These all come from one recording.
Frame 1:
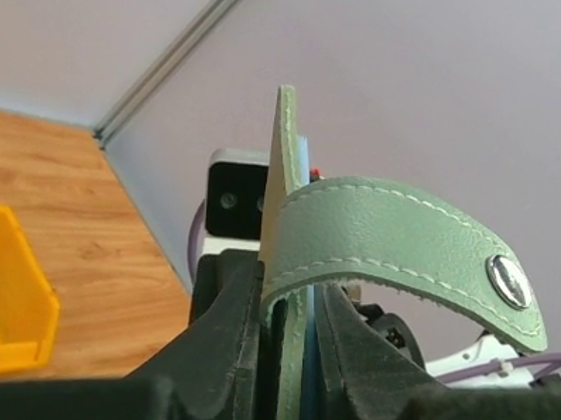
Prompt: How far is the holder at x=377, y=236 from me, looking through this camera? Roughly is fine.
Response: It's 96 mm away.

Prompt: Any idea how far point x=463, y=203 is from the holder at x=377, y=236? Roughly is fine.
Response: About 827 mm, straight-line.

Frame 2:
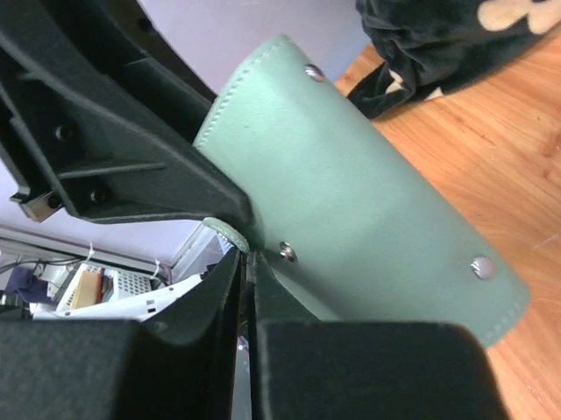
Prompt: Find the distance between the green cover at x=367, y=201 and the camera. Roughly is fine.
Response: The depth is 110 mm.

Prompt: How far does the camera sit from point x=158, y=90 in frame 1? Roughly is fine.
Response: About 1143 mm from the camera.

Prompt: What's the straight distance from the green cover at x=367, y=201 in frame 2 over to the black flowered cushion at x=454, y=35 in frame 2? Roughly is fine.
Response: I'd say 372 mm.

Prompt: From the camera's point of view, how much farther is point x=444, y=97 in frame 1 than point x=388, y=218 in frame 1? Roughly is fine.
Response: Approximately 803 mm.

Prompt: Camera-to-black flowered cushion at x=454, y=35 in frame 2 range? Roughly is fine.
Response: About 397 mm.

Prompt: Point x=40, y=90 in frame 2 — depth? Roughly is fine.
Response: Somewhere near 132 mm.

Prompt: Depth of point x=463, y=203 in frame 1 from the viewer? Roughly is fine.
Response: Close to 884 mm.

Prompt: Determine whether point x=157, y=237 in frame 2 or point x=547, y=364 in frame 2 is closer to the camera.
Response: Going with point x=547, y=364 in frame 2.

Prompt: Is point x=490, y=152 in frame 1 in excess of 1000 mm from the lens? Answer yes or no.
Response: No.

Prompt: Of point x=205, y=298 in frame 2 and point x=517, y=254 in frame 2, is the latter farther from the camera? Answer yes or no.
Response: Yes.

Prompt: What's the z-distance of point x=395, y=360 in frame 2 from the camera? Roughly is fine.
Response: That's 32 mm.

